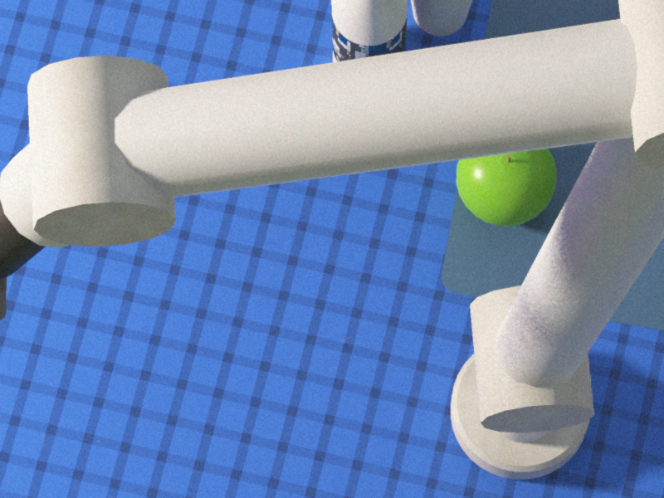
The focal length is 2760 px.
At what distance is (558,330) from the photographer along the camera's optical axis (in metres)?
1.876

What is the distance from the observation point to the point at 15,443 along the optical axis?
2.212 metres

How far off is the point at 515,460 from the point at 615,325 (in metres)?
0.151

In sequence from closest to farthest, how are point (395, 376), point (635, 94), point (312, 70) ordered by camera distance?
point (635, 94)
point (312, 70)
point (395, 376)

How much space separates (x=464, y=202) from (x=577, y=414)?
0.856 ft

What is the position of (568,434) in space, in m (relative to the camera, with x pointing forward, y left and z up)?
(2.175, -0.187, -0.146)

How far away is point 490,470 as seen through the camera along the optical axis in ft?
7.185

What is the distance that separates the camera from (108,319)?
88.27 inches

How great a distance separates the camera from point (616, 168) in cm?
159.5

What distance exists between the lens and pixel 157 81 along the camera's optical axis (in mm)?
1645

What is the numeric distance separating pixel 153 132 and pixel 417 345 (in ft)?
2.202

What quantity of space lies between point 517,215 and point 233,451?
295mm

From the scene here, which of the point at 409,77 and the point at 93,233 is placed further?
the point at 93,233

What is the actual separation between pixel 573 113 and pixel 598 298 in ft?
1.052

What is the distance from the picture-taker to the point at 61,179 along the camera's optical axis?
161.1 centimetres

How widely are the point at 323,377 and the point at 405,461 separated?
0.313 feet

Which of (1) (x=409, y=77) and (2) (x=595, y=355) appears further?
(2) (x=595, y=355)

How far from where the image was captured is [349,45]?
2.200 meters

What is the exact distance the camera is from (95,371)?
2229 mm

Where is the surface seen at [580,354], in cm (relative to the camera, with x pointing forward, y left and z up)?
(194.2, -17.5, -7.4)

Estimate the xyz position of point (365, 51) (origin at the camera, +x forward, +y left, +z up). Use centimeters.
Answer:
(219.9, -2.7, 15.8)

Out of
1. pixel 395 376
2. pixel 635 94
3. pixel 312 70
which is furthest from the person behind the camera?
pixel 395 376
